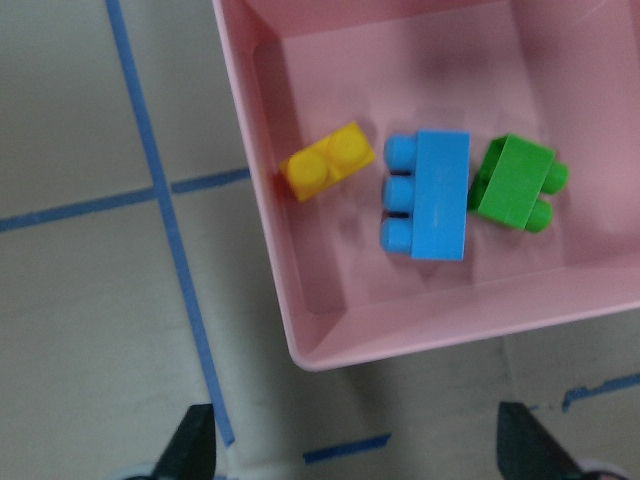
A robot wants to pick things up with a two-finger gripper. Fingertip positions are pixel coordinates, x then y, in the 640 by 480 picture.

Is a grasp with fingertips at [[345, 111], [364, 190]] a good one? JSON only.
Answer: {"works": true}

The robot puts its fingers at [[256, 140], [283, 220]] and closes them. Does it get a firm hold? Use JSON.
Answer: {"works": false, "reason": "slips"}

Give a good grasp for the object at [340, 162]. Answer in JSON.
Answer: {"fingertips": [[323, 106], [365, 202]]}

